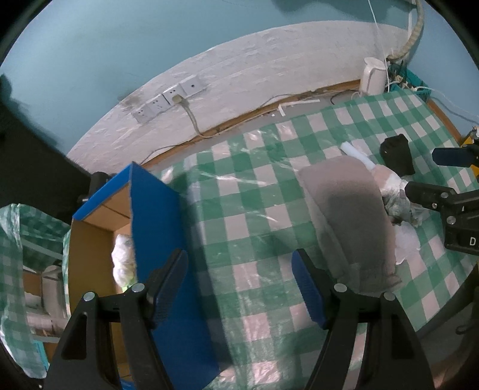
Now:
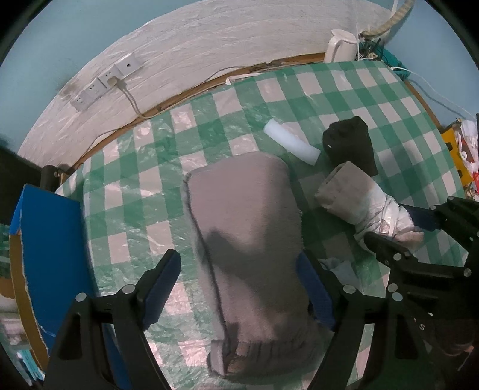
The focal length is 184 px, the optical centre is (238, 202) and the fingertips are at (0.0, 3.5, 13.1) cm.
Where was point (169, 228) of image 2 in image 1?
[286, 209]
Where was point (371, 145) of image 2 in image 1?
[410, 153]
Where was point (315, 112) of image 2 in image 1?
[373, 132]
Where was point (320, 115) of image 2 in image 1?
[376, 134]
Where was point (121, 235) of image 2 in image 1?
[239, 216]
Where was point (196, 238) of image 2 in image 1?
[316, 211]
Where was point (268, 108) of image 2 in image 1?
[344, 128]
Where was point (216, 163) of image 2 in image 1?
[318, 163]
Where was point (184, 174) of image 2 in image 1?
[295, 170]
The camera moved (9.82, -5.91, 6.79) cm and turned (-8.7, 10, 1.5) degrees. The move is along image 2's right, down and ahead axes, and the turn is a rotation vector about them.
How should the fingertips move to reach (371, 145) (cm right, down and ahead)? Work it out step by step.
In image 1: (410, 153)
Lens distortion: too large to triangulate
Depth by eye ≈ 15.8 cm
Right of the camera ≈ 14.9 cm
Down from the camera ≈ -6.2 cm
From the fingertips = (right, down, depth) - fingertips = (14.9, -6.2, 15.8) - (0.0, 3.5, 13.1) = (14.9, -9.7, 2.7) cm
Between the fingers? no
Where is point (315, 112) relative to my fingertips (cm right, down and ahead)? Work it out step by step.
In image 1: (373, 132)
Lens distortion: too large to triangulate
Depth by eye ≈ 20.0 cm
Right of the camera ≈ 9.9 cm
Down from the camera ≈ -11.5 cm
From the fingertips = (right, down, depth) - fingertips = (9.9, -11.5, 20.0) - (0.0, 3.5, 13.1) = (9.9, -15.0, 6.9) cm
Between the fingers? no
